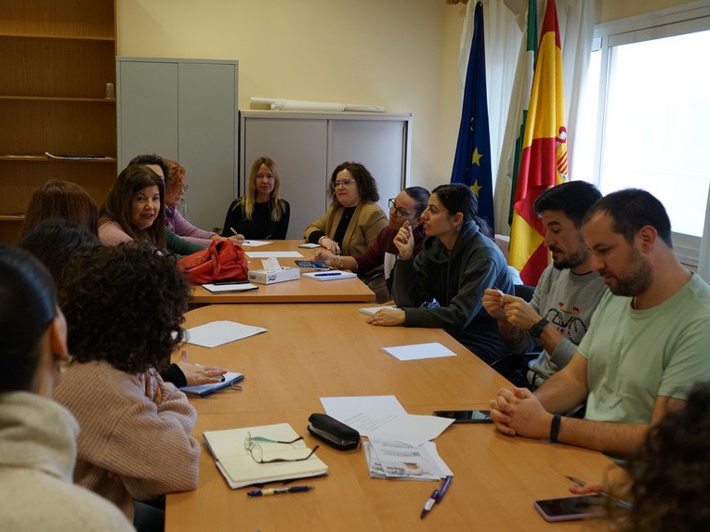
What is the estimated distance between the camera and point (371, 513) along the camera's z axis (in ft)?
5.04

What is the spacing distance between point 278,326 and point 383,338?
17.7 inches

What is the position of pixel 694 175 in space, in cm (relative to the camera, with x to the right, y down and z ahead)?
(177, -47, 400)

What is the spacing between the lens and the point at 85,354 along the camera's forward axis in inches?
62.3

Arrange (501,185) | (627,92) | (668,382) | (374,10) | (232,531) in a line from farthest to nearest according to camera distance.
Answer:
(374,10)
(501,185)
(627,92)
(668,382)
(232,531)

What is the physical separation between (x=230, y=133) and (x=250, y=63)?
0.75 metres

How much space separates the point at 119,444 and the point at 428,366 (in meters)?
1.30

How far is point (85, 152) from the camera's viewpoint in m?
6.28

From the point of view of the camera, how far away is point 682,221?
410 cm

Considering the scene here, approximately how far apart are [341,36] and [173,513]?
5.73 meters

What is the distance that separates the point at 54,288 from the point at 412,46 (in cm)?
617

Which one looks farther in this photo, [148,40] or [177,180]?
[148,40]

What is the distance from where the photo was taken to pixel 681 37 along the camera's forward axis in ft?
13.4

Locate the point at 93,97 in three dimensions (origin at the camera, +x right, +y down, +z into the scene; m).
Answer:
(-2.19, -1.41, 6.17)

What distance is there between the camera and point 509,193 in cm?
536

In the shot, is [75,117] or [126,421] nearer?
[126,421]

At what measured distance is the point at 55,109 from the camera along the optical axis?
20.3ft

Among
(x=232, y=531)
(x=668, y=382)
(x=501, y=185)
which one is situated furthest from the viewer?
(x=501, y=185)

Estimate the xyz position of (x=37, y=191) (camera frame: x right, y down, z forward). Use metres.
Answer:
(-1.22, -0.29, 2.83)

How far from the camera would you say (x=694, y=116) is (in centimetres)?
399

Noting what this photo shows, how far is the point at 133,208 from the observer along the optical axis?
3809 mm

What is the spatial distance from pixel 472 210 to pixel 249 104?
358cm
